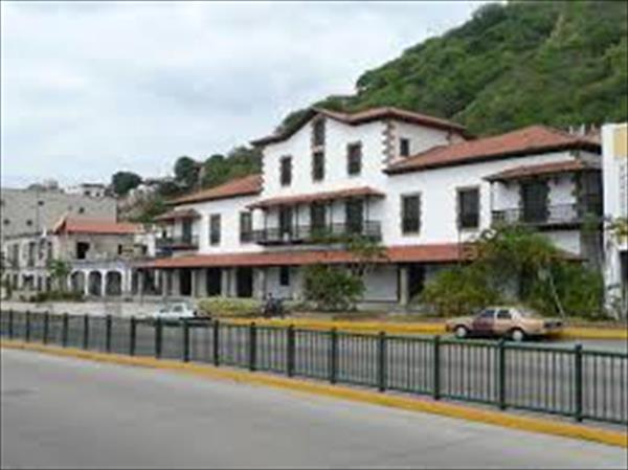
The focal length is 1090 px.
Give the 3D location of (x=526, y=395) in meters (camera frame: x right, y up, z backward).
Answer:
(2.99, -2.25, -15.36)

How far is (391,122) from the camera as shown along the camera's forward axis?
57.3 metres

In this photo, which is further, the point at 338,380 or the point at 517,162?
the point at 517,162

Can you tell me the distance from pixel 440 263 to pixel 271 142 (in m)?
17.5

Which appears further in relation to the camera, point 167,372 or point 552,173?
point 552,173

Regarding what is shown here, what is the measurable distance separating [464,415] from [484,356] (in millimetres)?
959

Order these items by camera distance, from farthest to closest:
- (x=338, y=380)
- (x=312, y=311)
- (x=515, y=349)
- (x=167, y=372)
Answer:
(x=312, y=311) > (x=167, y=372) > (x=338, y=380) > (x=515, y=349)

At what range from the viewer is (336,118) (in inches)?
2345

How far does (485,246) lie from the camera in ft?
140

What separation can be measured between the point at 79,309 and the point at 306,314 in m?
20.1

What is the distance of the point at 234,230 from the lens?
67812mm

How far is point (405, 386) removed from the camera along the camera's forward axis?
17.6 metres

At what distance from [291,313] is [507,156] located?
39.8 feet

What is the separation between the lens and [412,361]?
57.5 ft

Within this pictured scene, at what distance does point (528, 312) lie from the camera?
37906 mm

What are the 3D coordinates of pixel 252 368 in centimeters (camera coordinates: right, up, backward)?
(-123, -269, -2195)

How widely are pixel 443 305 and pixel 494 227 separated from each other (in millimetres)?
3737

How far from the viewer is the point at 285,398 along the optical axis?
1873cm

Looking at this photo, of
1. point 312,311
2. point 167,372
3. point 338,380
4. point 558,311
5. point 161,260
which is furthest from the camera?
point 161,260

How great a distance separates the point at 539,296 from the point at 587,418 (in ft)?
93.1

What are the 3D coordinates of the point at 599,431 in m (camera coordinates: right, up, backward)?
(3.58, -2.47, -13.74)

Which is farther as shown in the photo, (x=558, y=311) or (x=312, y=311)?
(x=312, y=311)

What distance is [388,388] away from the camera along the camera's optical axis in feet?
59.1
